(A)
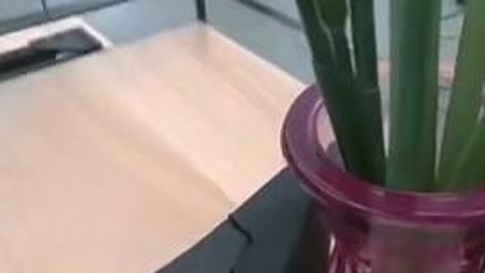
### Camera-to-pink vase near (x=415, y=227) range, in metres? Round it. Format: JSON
{"value_m": 0.08}

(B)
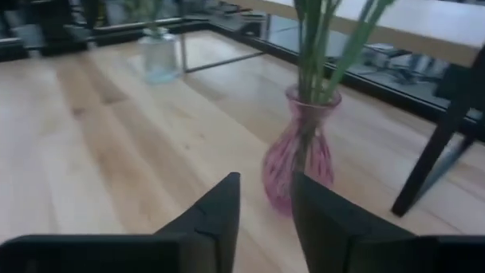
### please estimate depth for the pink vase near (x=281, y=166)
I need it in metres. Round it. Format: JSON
{"value_m": 0.21}

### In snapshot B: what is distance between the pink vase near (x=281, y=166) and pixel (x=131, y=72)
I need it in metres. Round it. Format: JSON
{"value_m": 0.39}

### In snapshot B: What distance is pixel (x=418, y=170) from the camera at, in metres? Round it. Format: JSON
{"value_m": 0.21}

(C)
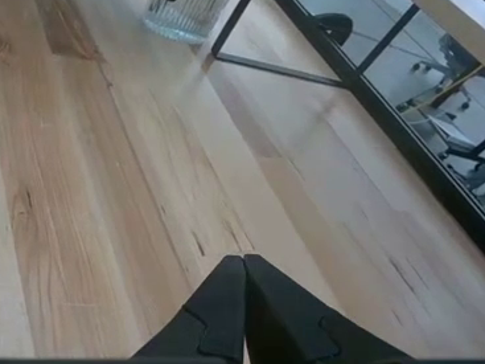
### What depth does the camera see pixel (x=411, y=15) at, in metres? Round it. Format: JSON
{"value_m": 0.47}

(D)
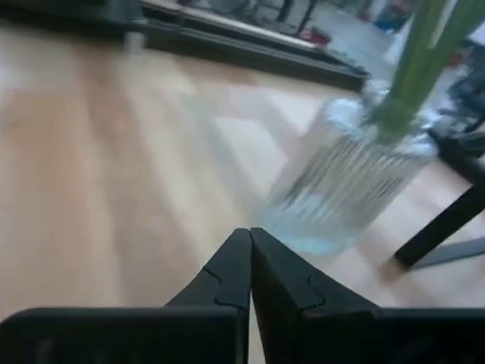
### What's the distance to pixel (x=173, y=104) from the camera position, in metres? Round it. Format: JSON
{"value_m": 0.23}

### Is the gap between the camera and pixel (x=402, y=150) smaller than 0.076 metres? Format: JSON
{"value": false}

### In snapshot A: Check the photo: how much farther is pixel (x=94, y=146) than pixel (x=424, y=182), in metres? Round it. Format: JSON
{"value_m": 0.23}

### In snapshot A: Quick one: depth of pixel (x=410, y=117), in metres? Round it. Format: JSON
{"value_m": 0.08}

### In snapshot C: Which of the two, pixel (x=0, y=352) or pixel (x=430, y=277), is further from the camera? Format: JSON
{"value": "pixel (x=430, y=277)"}

